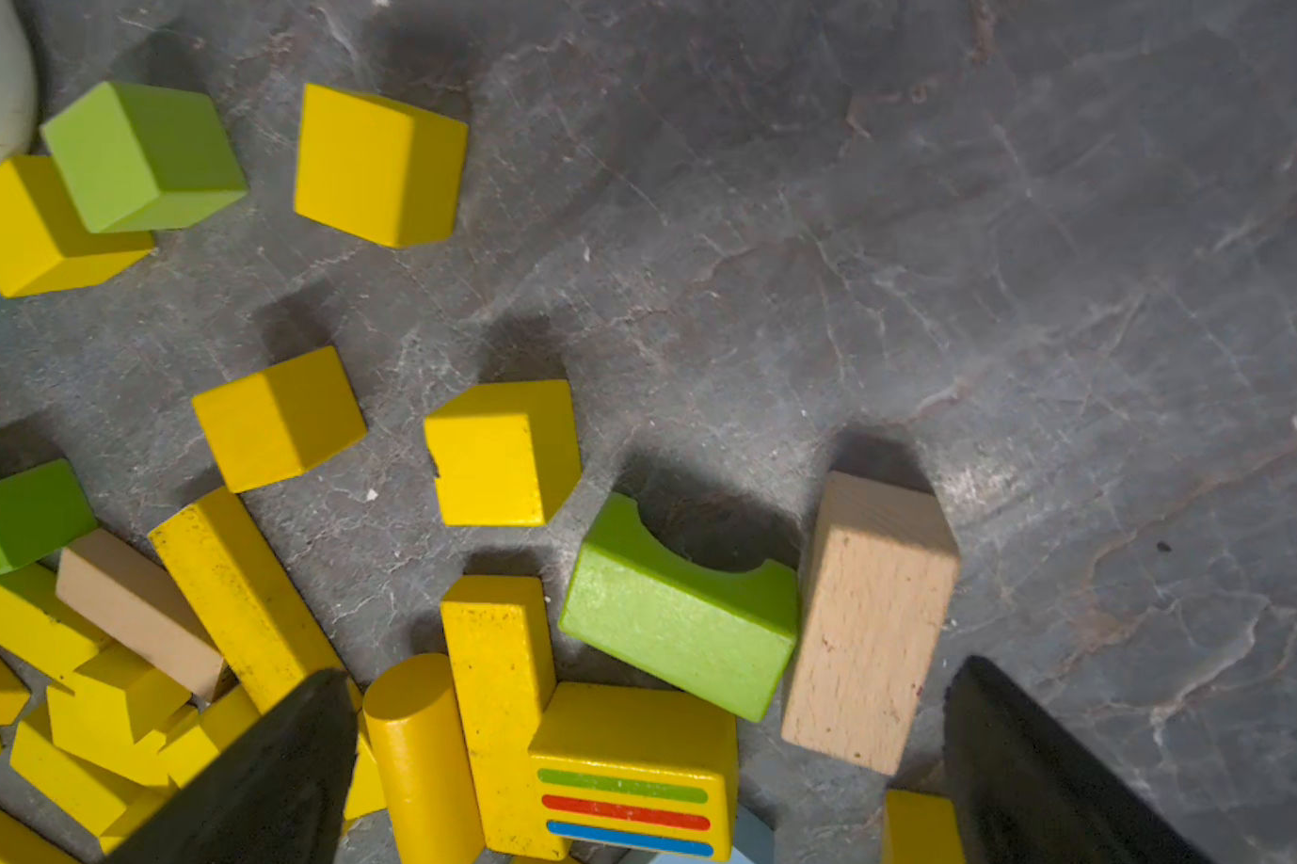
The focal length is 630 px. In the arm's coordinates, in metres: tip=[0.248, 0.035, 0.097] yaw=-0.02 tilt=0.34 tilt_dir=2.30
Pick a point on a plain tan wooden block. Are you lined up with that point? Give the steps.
Plain tan wooden block: at (868, 623)
Going straight down, the gripper lands at: (721, 477)
Error right in the image: about 0.038 m
Error up in the image: about -0.019 m
Image right, in the arm's axes = (cos(yaw), sin(yaw)) = (cos(-0.02), sin(-0.02)) = (1.000, -0.020)
Image up, in the arm's axes = (-sin(yaw), cos(yaw)) = (0.020, 1.000)
Move = error right * image right + error up * image up = 0.038 * (1.000, -0.020) + (-0.019) * (0.020, 1.000) = (0.038, -0.020) m
Goal = tip + move = (0.248, 0.035) + (0.038, -0.020) = (0.286, 0.015) m
Length of the move = sqrt(0.038^2 + (-0.020)^2) = 0.043 m
Lined up (within 0.02 m)? 0.043 >= 0.02, so no
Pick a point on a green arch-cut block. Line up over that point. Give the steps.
Green arch-cut block: at (677, 608)
Going straight down, the gripper lands at: (721, 477)
Error right in the image: about -0.008 m
Error up in the image: about -0.023 m
Image right, in the arm's axes = (cos(yaw), sin(yaw)) = (cos(-0.02), sin(-0.02)) = (1.000, -0.020)
Image up, in the arm's axes = (-sin(yaw), cos(yaw)) = (0.020, 1.000)
Move = error right * image right + error up * image up = -0.008 * (1.000, -0.020) + (-0.023) * (0.020, 1.000) = (-0.008, -0.023) m
Goal = tip + move = (0.248, 0.035) + (-0.008, -0.023) = (0.240, 0.012) m
Length of the move = sqrt((-0.008)^2 + (-0.023)^2) = 0.024 m
Lined up already (within 0.02 m)? 0.024 >= 0.02, so no
